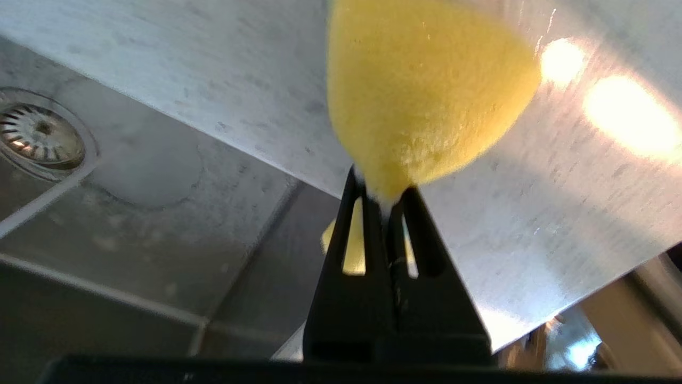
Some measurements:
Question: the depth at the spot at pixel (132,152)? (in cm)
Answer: 36.5 centimetres.

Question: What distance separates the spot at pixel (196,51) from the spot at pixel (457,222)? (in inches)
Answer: 4.8 inches.

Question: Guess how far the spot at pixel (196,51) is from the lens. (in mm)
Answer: 117 millimetres.

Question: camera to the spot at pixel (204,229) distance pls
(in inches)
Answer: 16.5 inches.

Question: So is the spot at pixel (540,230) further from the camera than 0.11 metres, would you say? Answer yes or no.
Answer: Yes.

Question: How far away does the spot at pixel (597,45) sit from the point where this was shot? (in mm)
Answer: 109 millimetres.

